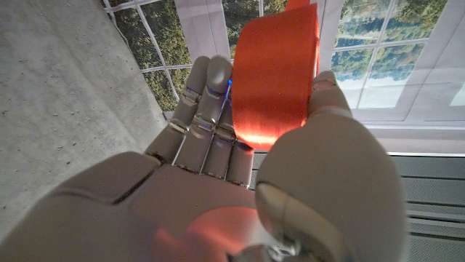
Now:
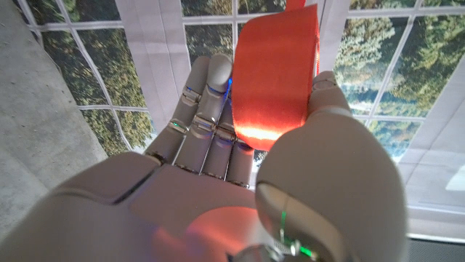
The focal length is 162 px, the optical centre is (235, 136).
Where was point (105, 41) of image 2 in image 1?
[160, 12]
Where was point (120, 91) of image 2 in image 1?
[171, 52]
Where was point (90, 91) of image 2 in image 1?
[149, 56]
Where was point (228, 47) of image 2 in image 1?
[255, 0]
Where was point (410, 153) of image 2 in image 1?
[416, 75]
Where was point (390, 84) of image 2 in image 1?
[395, 10]
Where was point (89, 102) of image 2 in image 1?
[149, 66]
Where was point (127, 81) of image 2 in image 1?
[176, 43]
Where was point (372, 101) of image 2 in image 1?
[379, 29]
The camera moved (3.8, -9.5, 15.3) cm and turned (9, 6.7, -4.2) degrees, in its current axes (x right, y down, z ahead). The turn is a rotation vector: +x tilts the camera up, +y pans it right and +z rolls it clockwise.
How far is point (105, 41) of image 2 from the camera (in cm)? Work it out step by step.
In image 1: (160, 12)
Lens distortion: small, but non-square pixels can throw off triangulation
Depth: about 40.5 cm
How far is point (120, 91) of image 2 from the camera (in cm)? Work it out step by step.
In image 1: (171, 52)
Lens distortion: small, but non-square pixels can throw off triangulation
Depth: about 47.0 cm
